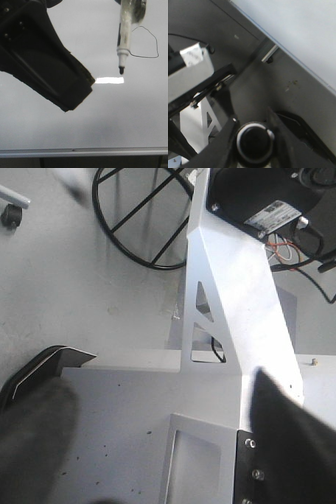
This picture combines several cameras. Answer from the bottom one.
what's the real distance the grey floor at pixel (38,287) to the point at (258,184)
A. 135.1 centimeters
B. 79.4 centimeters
B. 79.4 centimeters

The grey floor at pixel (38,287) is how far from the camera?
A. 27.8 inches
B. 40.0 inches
B. 40.0 inches

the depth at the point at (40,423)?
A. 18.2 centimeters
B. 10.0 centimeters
B. 10.0 centimeters

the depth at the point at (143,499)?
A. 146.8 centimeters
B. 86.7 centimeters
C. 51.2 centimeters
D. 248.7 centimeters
C. 51.2 centimeters

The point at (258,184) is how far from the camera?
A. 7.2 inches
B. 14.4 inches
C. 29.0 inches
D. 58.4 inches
B. 14.4 inches

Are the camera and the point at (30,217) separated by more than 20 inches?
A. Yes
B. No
A. Yes

